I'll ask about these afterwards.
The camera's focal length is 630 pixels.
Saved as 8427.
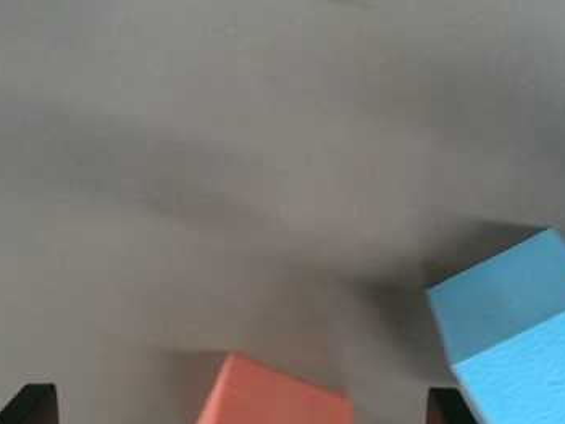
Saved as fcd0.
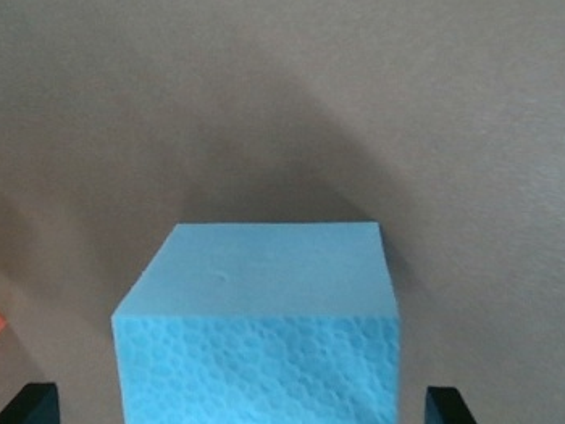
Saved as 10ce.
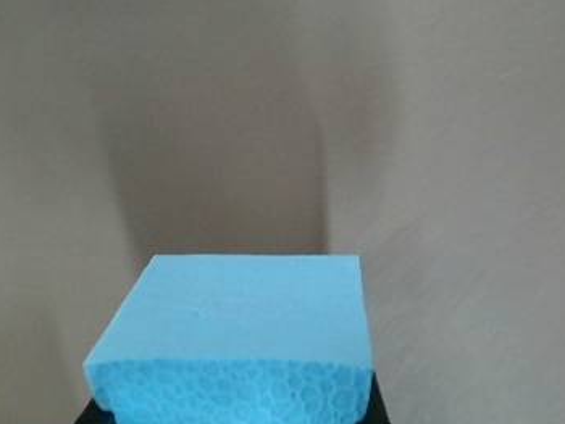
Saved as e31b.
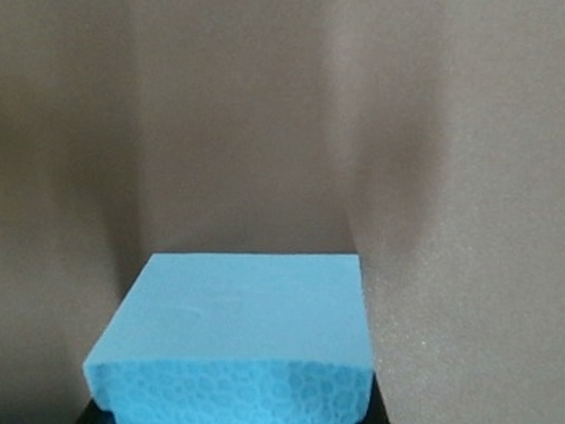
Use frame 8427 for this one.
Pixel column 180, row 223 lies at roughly 281 millimetres from the camera.
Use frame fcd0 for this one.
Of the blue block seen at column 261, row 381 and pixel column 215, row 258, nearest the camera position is the blue block seen at column 261, row 381.
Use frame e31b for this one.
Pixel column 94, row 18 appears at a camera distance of 164 millimetres.
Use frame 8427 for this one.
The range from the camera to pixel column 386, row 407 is 306 millimetres.
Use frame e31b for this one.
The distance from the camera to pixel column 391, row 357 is 190 millimetres.
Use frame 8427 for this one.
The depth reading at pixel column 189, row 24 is 250 millimetres.
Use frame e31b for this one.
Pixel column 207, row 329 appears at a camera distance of 140 millimetres.
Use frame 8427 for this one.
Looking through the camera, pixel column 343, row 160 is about 265 millimetres away.
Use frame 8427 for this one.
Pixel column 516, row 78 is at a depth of 247 millimetres.
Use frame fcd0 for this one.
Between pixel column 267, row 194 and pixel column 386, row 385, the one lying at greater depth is pixel column 267, row 194.
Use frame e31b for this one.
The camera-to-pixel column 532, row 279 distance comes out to 180 millimetres.
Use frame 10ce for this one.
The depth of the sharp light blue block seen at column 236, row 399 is 130 millimetres.
